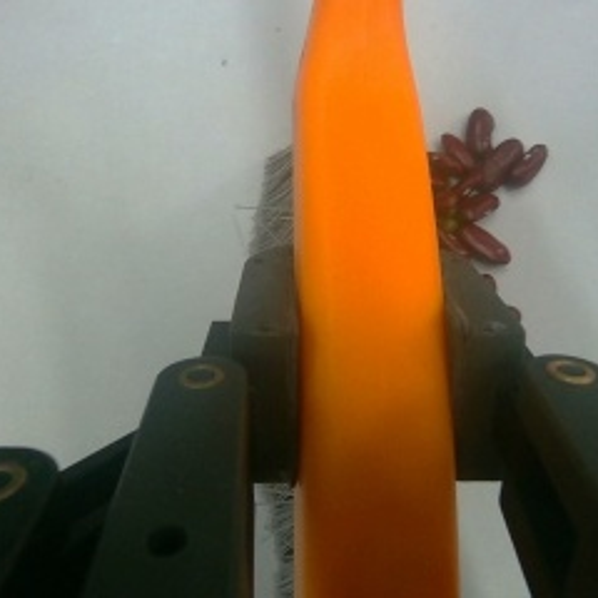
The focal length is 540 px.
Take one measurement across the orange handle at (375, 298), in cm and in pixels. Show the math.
Physical size ≈ 2.2 cm
Edge pixels: (301, 299), (443, 298)
Size in pixels = √((443 - 301)² + (299 - 298)²) = 142 px
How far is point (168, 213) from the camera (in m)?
0.16
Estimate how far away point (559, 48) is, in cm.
16.0
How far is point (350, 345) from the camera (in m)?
0.08
